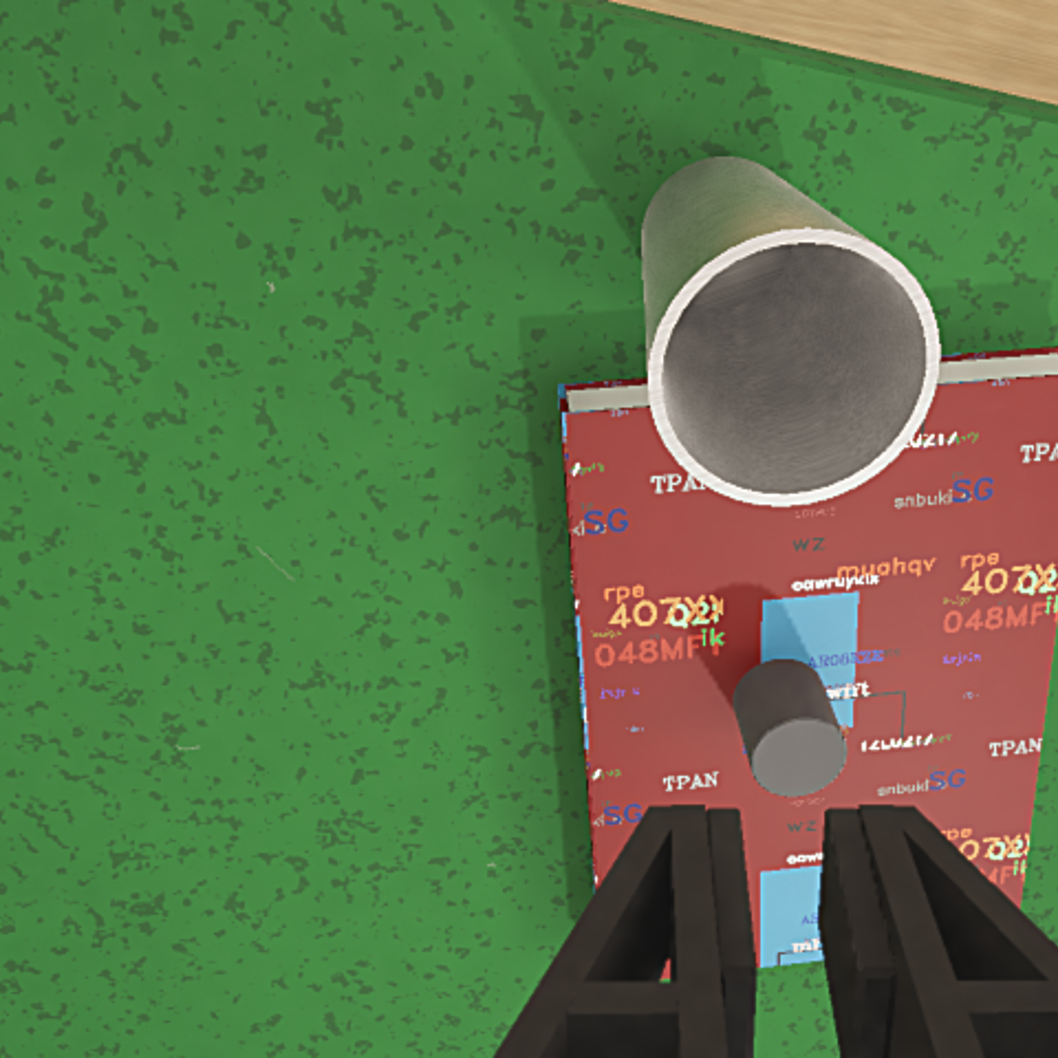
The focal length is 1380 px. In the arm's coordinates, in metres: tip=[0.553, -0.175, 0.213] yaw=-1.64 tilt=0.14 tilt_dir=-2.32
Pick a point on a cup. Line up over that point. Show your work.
Cup: at (776, 338)
Going straight down, the gripper lands at: (550, 61)
Error right in the picture ~ 0.060 m
Error up in the picture ~ -0.069 m
Picture right, in the arm's axes = (cos(yaw), sin(yaw)) = (cos(-1.64), sin(-1.64)) = (-0.069, -0.998)
Picture up, in the arm's axes = (-sin(yaw), cos(yaw)) = (0.998, -0.069)
Move = error right * picture right + error up * picture up = 0.060 * (-0.069, -0.998) + (-0.069) * (0.998, -0.069) = (-0.073, -0.055) m
Target = tip + move = (0.553, -0.175) + (-0.073, -0.055) = (0.480, -0.230) m
Length of the move = sqrt((-0.073)**2 + (-0.055)**2) = 0.091 m
Already lined up (within 0.02 m)? 0.091 >= 0.02, so no
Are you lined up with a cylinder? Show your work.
Cylinder: at (787, 728)
Going straight down, the gripper lands at: (550, 61)
Error right in the picture ~ 0.063 m
Error up in the picture ~ -0.185 m
Picture right, in the arm's axes = (cos(yaw), sin(yaw)) = (cos(-1.64), sin(-1.64)) = (-0.069, -0.998)
Picture up, in the arm's axes = (-sin(yaw), cos(yaw)) = (0.998, -0.069)
Move = error right * picture right + error up * picture up = 0.063 * (-0.069, -0.998) + (-0.185) * (0.998, -0.069) = (-0.189, -0.050) m
Target = tip + move = (0.553, -0.175) + (-0.189, -0.050) = (0.364, -0.225) m
Length of the move = sqrt((-0.189)**2 + (-0.050)**2) = 0.196 m
Lined up (within 0.02 m)? 0.196 >= 0.02, so no
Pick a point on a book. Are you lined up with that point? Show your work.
Book: at (840, 596)
Going straight down, the gripper lands at: (550, 61)
Error right in the picture ~ 0.086 m
Error up in the picture ~ -0.160 m
Picture right, in the arm's axes = (cos(yaw), sin(yaw)) = (cos(-1.64), sin(-1.64)) = (-0.069, -0.998)
Picture up, in the arm's axes = (-sin(yaw), cos(yaw)) = (0.998, -0.069)
Move = error right * picture right + error up * picture up = 0.086 * (-0.069, -0.998) + (-0.160) * (0.998, -0.069) = (-0.166, -0.075) m
Target = tip + move = (0.553, -0.175) + (-0.166, -0.075) = (0.387, -0.250) m
Length of the move = sqrt((-0.166)**2 + (-0.075)**2) = 0.182 m
Lined up (within 0.02 m)? 0.182 >= 0.02, so no
